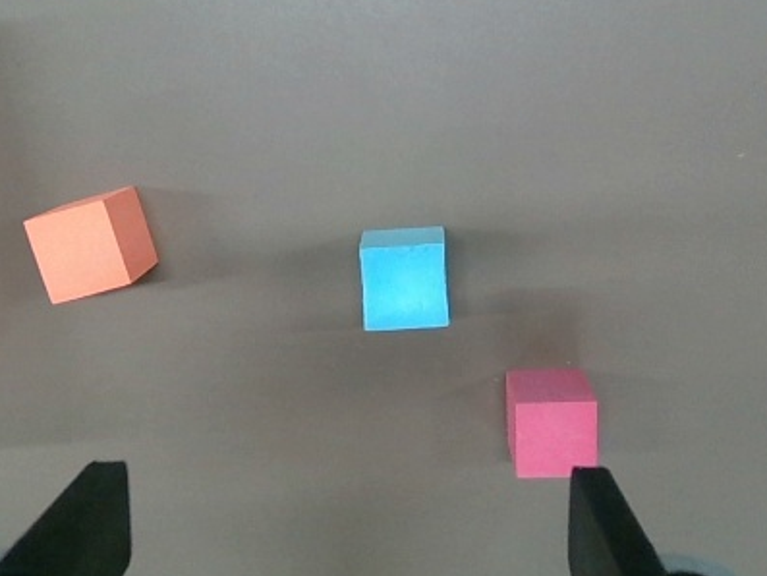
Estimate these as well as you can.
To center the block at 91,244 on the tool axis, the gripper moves 20.3 cm to the left and 0.1 cm up.
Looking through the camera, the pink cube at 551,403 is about 52.5 cm away.
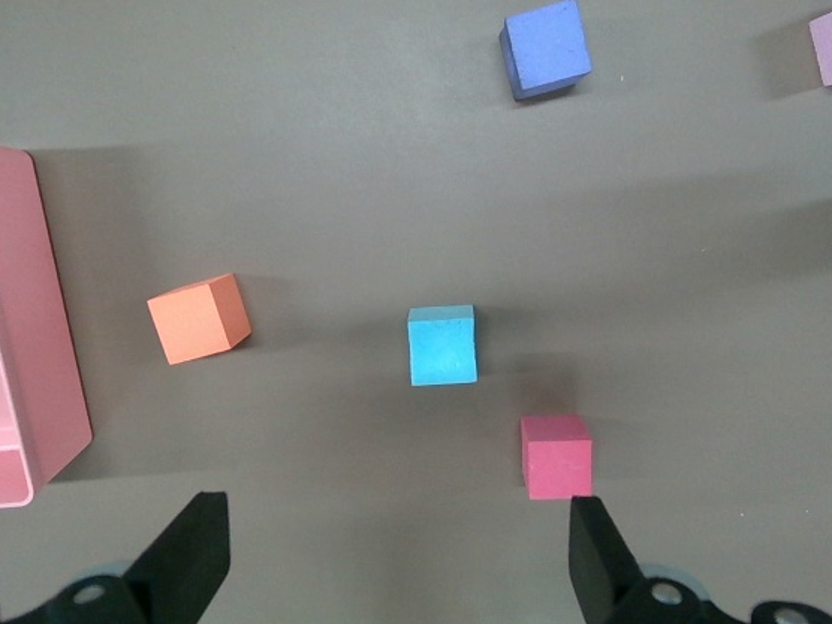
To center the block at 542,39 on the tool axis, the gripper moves 9.3 cm to the right and 23.5 cm up.
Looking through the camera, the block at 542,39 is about 46.4 cm away.
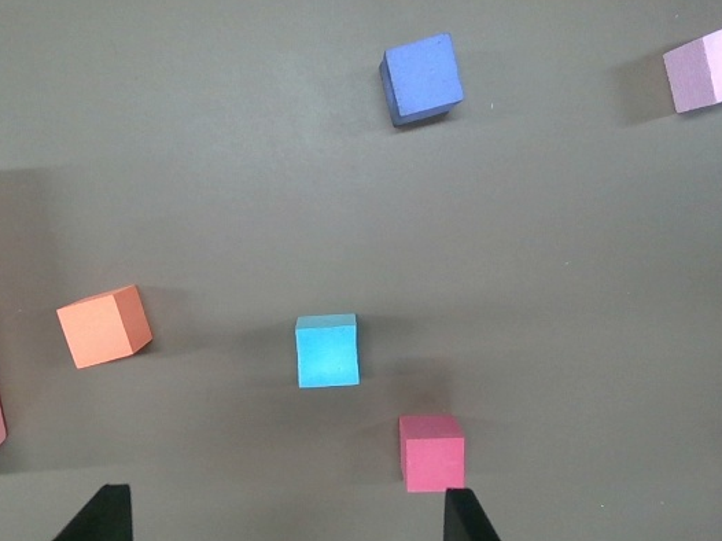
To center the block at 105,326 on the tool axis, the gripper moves 20.3 cm to the left and 0.5 cm up.
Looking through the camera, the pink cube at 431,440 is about 52.5 cm away.
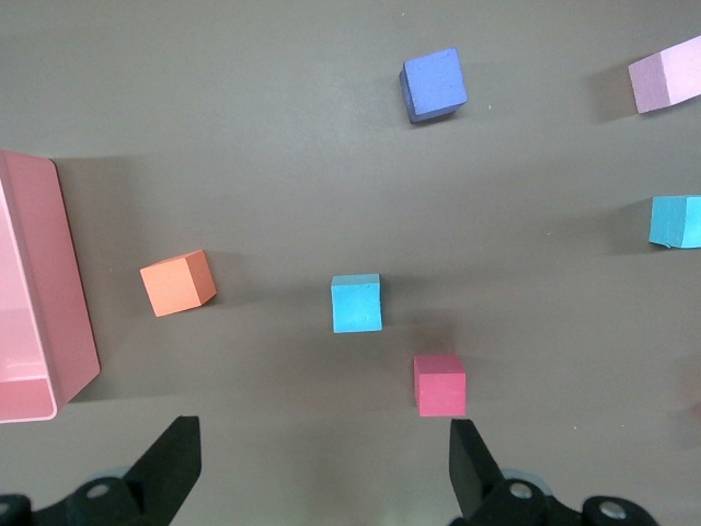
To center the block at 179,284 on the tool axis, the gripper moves 20.2 cm to the left and 1.1 cm up.
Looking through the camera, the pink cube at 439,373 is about 52.8 cm away.
